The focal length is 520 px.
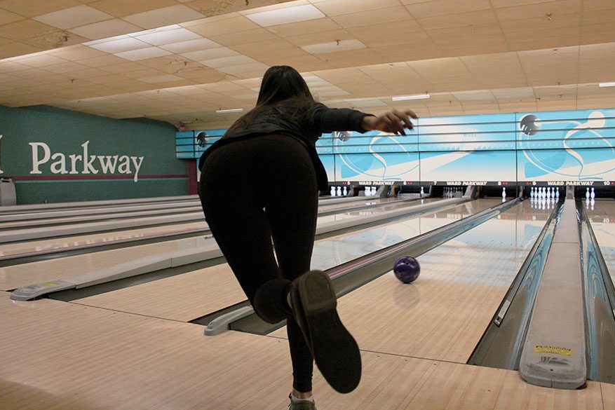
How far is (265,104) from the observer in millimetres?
1357

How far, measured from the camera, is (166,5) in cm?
465

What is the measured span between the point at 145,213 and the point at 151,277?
17.2 ft

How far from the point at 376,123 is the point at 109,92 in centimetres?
854

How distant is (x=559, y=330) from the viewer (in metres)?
1.92

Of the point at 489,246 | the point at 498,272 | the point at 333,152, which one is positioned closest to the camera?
the point at 498,272

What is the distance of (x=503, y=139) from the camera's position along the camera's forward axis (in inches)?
442

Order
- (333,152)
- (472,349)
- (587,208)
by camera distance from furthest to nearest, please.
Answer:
(333,152) → (587,208) → (472,349)

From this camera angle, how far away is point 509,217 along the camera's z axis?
24.3 ft

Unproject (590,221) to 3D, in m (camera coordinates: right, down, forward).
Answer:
(3.70, 0.21, 6.80)

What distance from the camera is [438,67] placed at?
7587mm

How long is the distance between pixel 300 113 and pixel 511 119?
11013mm

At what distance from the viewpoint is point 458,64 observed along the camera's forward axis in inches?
292

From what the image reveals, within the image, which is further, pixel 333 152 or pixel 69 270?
pixel 333 152

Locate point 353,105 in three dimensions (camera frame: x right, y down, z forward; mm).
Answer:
(996, -2174, 11361)

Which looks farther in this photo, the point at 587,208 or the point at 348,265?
the point at 587,208

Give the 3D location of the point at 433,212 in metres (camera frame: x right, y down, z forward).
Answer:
(2.07, 0.11, 8.51)

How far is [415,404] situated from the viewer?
1.52 m

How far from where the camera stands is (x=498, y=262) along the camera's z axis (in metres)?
3.93

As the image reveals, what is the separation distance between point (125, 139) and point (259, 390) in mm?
12269

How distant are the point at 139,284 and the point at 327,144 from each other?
10127 mm

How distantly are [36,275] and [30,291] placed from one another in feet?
2.42

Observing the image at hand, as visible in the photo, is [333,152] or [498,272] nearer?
[498,272]
